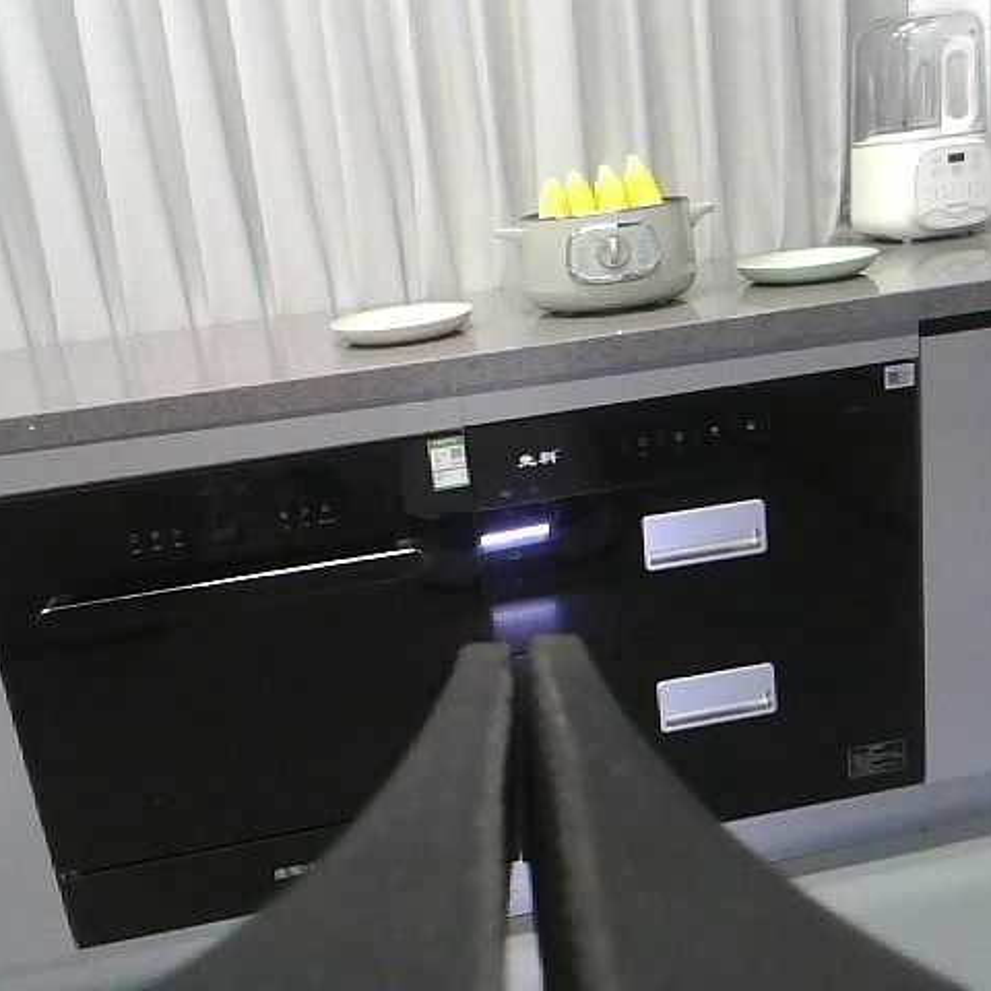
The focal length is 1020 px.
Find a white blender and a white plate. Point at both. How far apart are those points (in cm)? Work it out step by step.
White blender: at (921, 155), depth ≈ 167.2 cm
White plate: at (418, 329), depth ≈ 132.3 cm
Gap across the image ≈ 84.9 cm
Depth gap = 167.2 - 132.3 = 34.9 cm
Total distance = √(gap across the image² + depth gap²) = √(84.9² + 34.9²) = 91.8 cm
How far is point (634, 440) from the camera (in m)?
1.292
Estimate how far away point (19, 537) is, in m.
1.205
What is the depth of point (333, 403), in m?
1.215
